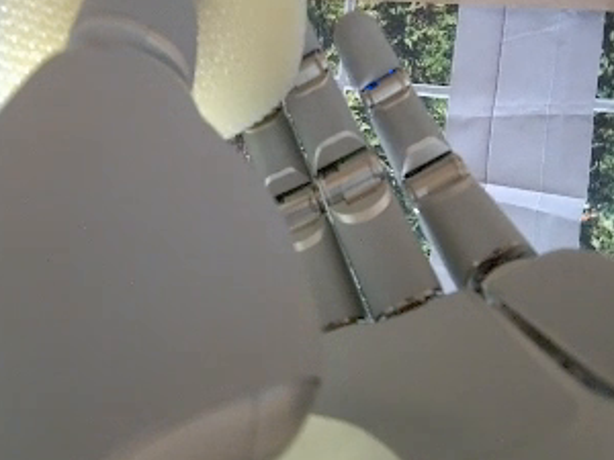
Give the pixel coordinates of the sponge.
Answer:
(248,3)

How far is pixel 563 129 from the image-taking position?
517 millimetres

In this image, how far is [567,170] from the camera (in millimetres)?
521

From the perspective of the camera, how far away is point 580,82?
1.681 feet

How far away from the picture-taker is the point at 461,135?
516mm

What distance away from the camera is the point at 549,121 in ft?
1.693

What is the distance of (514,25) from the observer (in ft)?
1.658

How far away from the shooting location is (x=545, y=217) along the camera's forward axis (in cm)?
52.5
